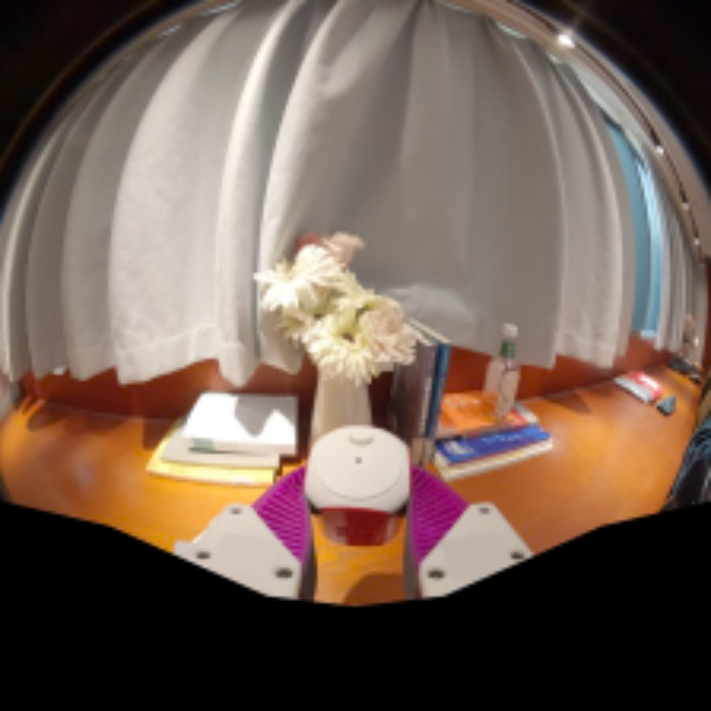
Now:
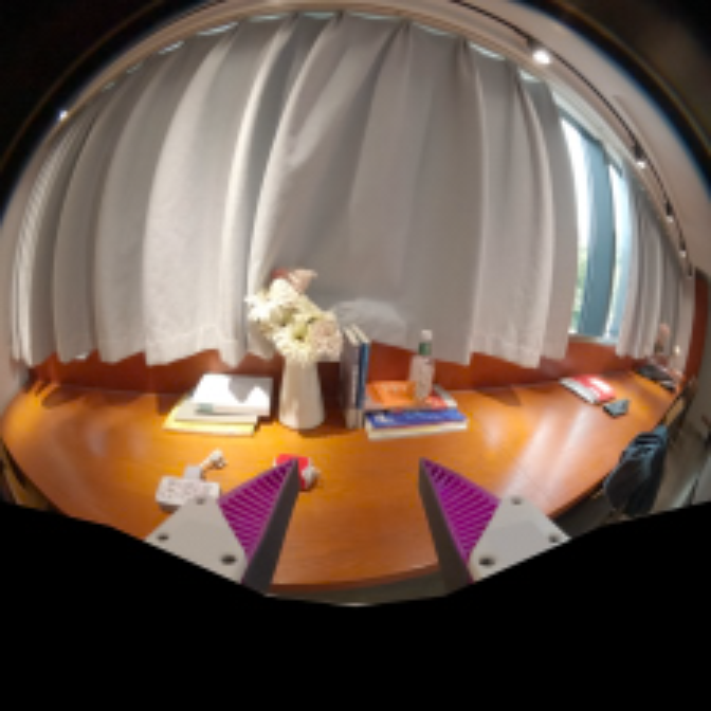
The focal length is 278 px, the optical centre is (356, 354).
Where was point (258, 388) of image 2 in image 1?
[279, 414]
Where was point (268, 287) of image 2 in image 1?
[292, 258]
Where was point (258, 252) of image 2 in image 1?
[277, 204]
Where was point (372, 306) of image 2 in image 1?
[432, 294]
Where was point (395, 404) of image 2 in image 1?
[470, 427]
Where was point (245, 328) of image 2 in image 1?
[257, 325]
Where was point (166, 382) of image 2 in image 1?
[152, 405]
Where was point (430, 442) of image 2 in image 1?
[518, 474]
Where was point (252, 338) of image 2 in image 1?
[267, 340]
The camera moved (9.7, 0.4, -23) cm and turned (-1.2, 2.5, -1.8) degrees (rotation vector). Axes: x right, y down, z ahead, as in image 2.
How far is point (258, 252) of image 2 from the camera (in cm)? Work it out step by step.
Same point in image 1: (277, 204)
Lens distortion: too large to triangulate
Estimated depth ≈ 56.1 cm
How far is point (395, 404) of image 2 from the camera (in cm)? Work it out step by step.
Same point in image 1: (470, 427)
Lens distortion: too large to triangulate
Estimated depth ≈ 76.2 cm
